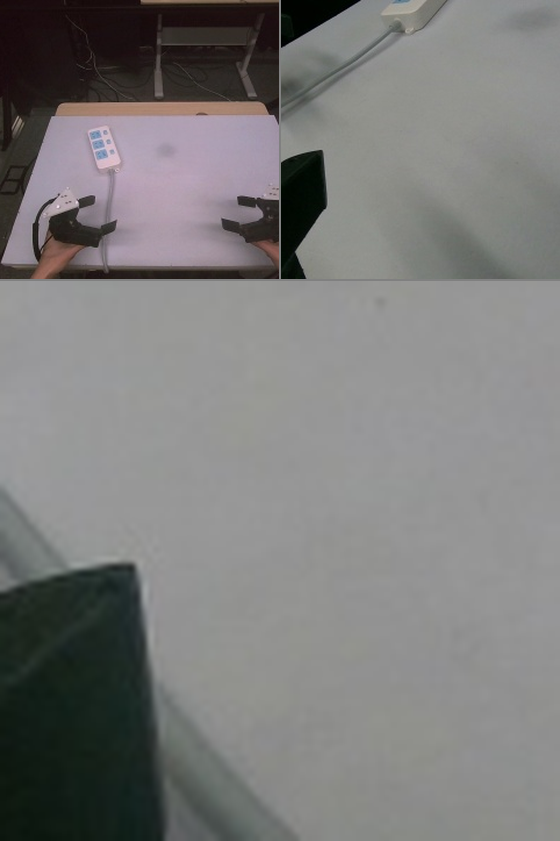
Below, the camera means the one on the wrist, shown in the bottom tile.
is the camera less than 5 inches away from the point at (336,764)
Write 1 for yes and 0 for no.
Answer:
0
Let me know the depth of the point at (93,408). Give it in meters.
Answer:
About 0.245 meters.
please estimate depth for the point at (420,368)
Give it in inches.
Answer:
Around 10.2 inches.
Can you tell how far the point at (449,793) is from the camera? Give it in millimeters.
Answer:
185 millimeters or so.
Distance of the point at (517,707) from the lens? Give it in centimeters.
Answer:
That's 19.7 centimeters.
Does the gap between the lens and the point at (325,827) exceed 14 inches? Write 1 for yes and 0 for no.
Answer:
0
